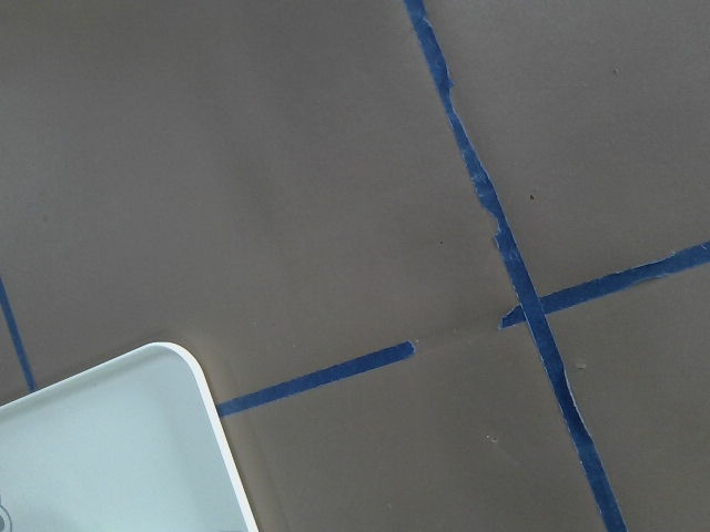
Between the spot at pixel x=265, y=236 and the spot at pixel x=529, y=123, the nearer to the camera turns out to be the spot at pixel x=529, y=123.
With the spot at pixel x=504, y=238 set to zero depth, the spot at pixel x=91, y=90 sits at 0.102 m.
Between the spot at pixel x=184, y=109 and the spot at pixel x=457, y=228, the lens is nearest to the spot at pixel x=457, y=228.
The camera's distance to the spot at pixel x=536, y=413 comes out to 0.285 m.
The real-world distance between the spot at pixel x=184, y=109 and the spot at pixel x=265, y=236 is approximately 0.109 m.
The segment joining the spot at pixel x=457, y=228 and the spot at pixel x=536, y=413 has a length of 0.112 m.
